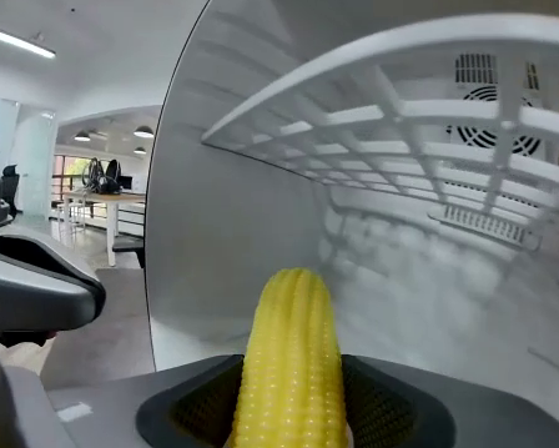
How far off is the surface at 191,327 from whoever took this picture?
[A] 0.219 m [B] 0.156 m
[B] 0.156 m
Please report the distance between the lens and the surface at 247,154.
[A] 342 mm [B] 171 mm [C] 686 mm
[B] 171 mm
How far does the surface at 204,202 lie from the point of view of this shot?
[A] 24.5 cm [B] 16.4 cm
[B] 16.4 cm
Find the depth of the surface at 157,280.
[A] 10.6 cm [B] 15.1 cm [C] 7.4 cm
[B] 15.1 cm
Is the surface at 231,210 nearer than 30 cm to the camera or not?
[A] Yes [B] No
[A] Yes
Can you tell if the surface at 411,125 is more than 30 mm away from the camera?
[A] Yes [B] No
[A] Yes
